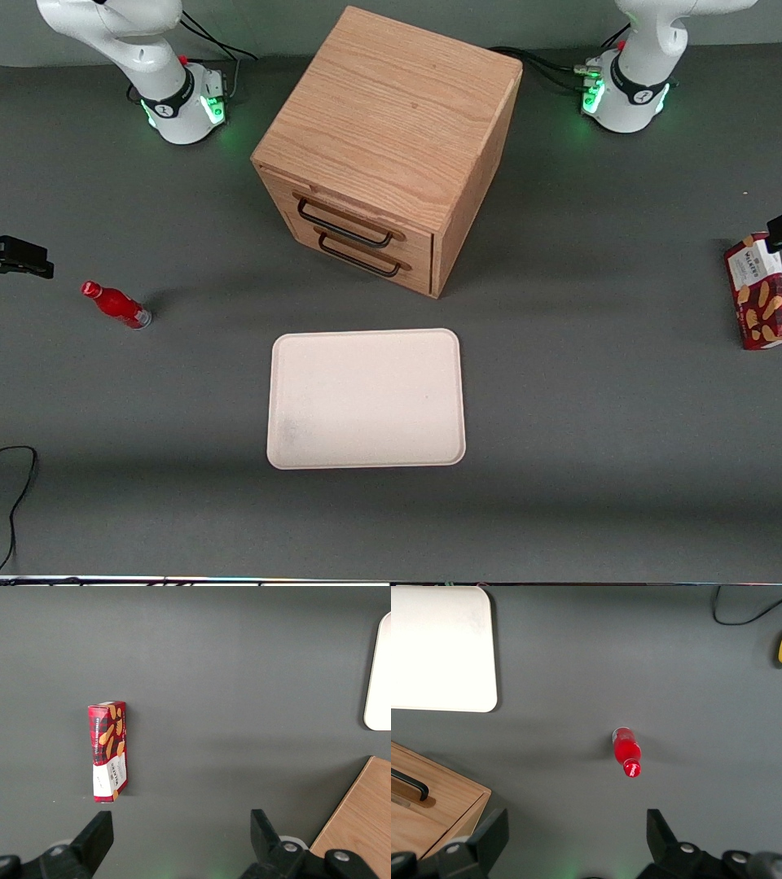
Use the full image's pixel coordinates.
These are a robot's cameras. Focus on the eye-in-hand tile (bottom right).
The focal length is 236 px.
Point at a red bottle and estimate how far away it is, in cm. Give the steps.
Pixel: (627, 751)
Opposite edges: (615, 757), (639, 747)
Apparent span = sqrt((639 - 615)^2 + (757 - 747)^2) = 26 px
True span ≈ 5.1 cm
Distance = focal length * true span / apparent span = 236 * 5.1 / 26 = 46.3 cm
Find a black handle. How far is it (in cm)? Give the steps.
Pixel: (415, 782)
Opposite edges: (395, 768), (427, 796)
Apparent span = sqrt((427 - 395)^2 + (796 - 768)^2) = 43 px
True span ≈ 8.7 cm
Distance = focal length * true span / apparent span = 236 * 8.7 / 43 = 47.7 cm
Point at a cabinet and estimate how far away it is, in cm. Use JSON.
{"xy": [433, 812], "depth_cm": 47.9}
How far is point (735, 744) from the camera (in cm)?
57.2
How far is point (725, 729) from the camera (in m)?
0.563
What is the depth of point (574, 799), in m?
0.631
